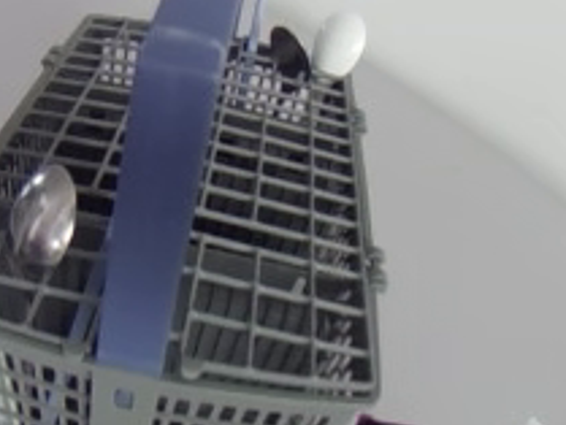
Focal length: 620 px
* **the point at 212,358 z-depth:** 17.3 centimetres
* **dist the cutlery basket at pixel 258,415 to the point at 128,161:** 9.4 centimetres
* **shallower of the point at 36,161 and the cutlery basket at pixel 258,415:** The cutlery basket at pixel 258,415
* **range to the point at 272,77:** 29.6 centimetres
* **the point at 480,180 z-depth:** 52.7 centimetres
* **the point at 391,334 range from camera:** 36.2 centimetres
* **the point at 128,161 depth estimate:** 12.7 centimetres
* **Distance (the point at 36,161, the point at 128,399):** 10.3 centimetres
